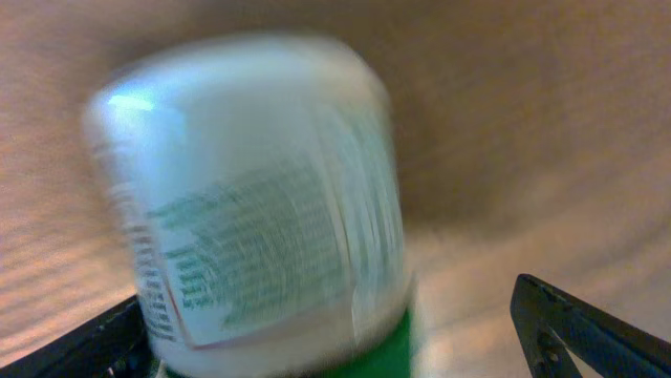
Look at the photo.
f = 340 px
What is the up/down distance the TCP must travel in the tool frame to align with the small bottle in cm? Just the number. Count up as positive.
4.5

What's the z-distance of the small bottle from the camera in cm? Just the number.
8.5

Is the small bottle positioned to the left or right of the gripper in this frame?
left

